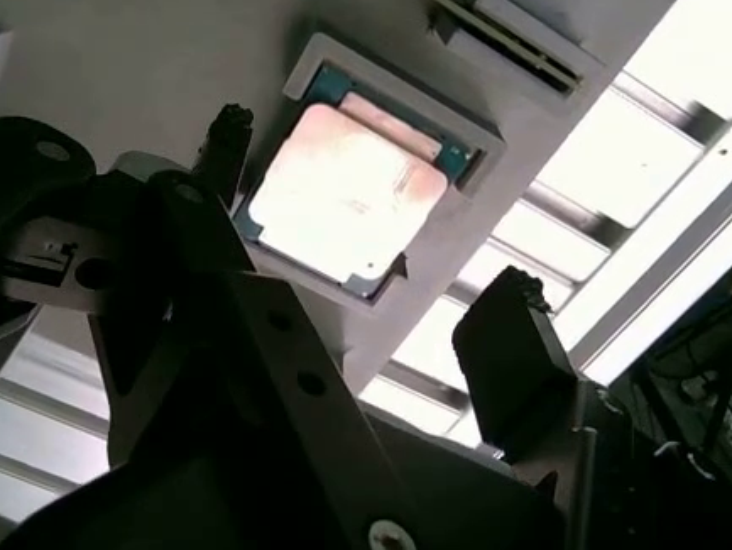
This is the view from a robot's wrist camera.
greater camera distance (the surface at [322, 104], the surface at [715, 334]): surface at [715, 334]
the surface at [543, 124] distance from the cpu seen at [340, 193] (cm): 6
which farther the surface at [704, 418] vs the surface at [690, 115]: surface at [704, 418]
